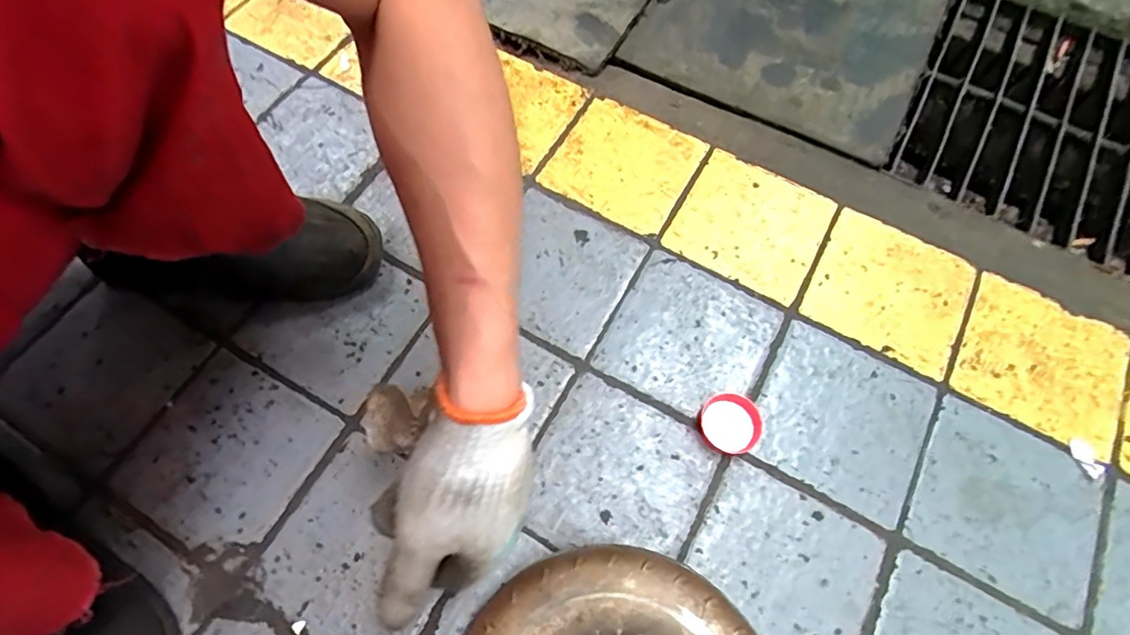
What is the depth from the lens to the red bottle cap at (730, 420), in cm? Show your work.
Opposite edges: (697, 424), (763, 424)
Physical size across the line of sight ≈ 6.0 cm
Apparent size = 763 − 697 = 66 px
Focal length ≈ 560 px
Distance = focal length × physical size ÷ apparent size = 560 × 6.0 ÷ 66 = 50.9 cm
